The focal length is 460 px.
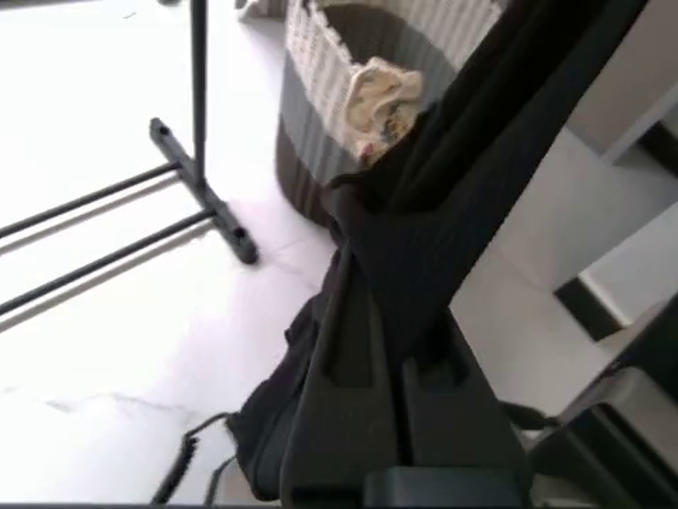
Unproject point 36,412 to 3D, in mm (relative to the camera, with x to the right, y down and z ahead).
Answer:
(-460, 239, 692)

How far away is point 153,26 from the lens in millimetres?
1193

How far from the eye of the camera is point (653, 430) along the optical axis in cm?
36.4

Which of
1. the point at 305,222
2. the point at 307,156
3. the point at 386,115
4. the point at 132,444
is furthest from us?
the point at 305,222

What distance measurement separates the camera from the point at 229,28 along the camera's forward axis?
4.168ft

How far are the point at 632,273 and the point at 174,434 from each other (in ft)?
3.104

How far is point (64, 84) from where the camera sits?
3.353 ft

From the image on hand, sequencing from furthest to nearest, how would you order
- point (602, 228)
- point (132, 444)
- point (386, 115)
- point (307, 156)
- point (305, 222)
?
point (602, 228) → point (305, 222) → point (307, 156) → point (132, 444) → point (386, 115)

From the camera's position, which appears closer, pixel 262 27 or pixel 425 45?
pixel 425 45

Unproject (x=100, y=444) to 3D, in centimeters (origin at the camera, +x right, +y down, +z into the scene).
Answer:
(-36.0, 28.8, 69.0)

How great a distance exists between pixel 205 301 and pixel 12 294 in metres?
0.316

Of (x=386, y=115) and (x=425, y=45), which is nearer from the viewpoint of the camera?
(x=386, y=115)

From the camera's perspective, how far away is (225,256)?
3.003ft

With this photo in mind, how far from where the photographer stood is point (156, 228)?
2.973 ft

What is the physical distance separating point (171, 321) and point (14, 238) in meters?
0.319

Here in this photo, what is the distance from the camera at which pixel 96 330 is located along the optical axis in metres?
0.777

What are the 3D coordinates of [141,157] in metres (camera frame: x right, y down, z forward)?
(-0.422, -0.206, 0.981)

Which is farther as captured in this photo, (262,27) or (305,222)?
(262,27)

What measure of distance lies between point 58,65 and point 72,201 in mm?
402

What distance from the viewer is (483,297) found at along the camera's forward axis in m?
1.041

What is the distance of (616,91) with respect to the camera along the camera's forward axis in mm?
1345

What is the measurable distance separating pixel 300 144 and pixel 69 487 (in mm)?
657

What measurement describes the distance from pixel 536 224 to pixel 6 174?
1.199m
